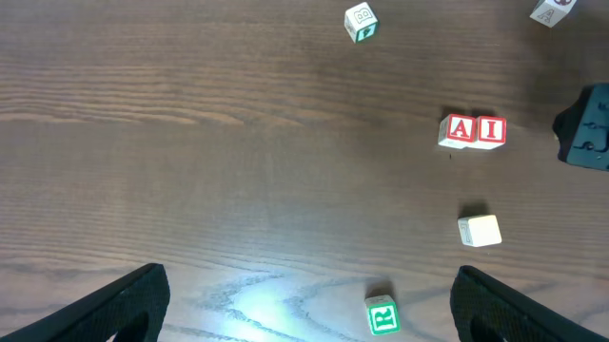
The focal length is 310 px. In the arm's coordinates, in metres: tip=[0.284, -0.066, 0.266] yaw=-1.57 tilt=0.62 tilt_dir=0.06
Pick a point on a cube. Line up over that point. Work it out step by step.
Cube: pixel (383, 317)
Where the gripper would land: (315, 238)
Error right in the image ≈ 0.071 m
Error up in the image ≈ -0.079 m
Image right, in the arm's axes = (cos(yaw), sin(yaw)) = (cos(-1.57), sin(-1.57)) = (0.001, -1.000)
Image up, in the arm's axes = (-sin(yaw), cos(yaw)) = (1.000, 0.001)
Move = error right × image right + error up × image up = 0.071 × (0.001, -1.000) + (-0.079) × (1.000, 0.001) = (-0.079, -0.071) m
Goal = tip + move = (0.284, -0.066) + (-0.079, -0.071) = (0.205, -0.137) m
Distance to move = √((-0.079)² + (-0.071)²) = 0.106 m
Lined up to begin with (within 0.02 m)? 0.106 ≥ 0.02, so no
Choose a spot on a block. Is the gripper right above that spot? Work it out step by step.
Block: pixel (479, 227)
Where the gripper would land: (315, 238)
Error right in the image ≈ 0.175 m
Error up in the image ≈ 0.013 m
Image right, in the arm's axes = (cos(yaw), sin(yaw)) = (cos(-1.57), sin(-1.57)) = (0.001, -1.000)
Image up, in the arm's axes = (-sin(yaw), cos(yaw)) = (1.000, 0.001)
Move = error right × image right + error up × image up = 0.175 × (0.001, -1.000) + 0.013 × (1.000, 0.001) = (0.013, -0.175) m
Goal = tip + move = (0.284, -0.066) + (0.013, -0.175) = (0.297, -0.241) m
Distance to move = √(0.013² + (-0.175)²) = 0.175 m
Lined up (within 0.02 m)? 0.175 ≥ 0.02, so no
